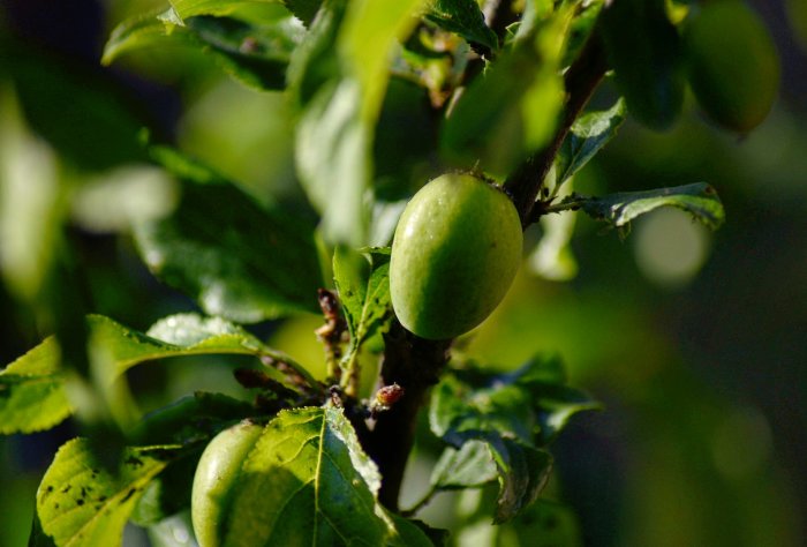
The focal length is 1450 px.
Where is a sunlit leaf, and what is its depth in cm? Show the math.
Location: (232, 249)
Opposite edges: (142, 224), (315, 296)
Apparent size = √((315 - 142)² + (296 - 224)²) = 187 px
True size ≈ 4.2 cm
Distance from the camera = focal length × true size / apparent size = 1450 × 4.2 / 187 = 32.6 cm
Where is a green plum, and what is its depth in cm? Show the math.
Location: (453, 255)
Opposite edges: (424, 337), (481, 179)
Apparent size = √((481 - 424)² + (337 - 179)²) = 168 px
True size ≈ 2.9 cm
Distance from the camera = focal length × true size / apparent size = 1450 × 2.9 / 168 = 25.0 cm
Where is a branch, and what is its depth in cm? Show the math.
Location: (432, 354)
Opposite edges: (381, 500), (598, 39)
Apparent size = √((598 - 381)² + (500 - 39)²) = 510 px
True size ≈ 9.8 cm
Distance from the camera = focal length × true size / apparent size = 1450 × 9.8 / 510 = 27.9 cm
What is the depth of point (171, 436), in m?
0.29
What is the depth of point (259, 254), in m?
0.33
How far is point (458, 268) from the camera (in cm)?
25.3
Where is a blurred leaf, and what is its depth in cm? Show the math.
Location: (217, 40)
Opposite edges: (113, 31), (291, 52)
Apparent size = √((291 - 113)² + (52 - 31)²) = 179 px
True size ≈ 4.0 cm
Distance from the camera = focal length × true size / apparent size = 1450 × 4.0 / 179 = 32.4 cm
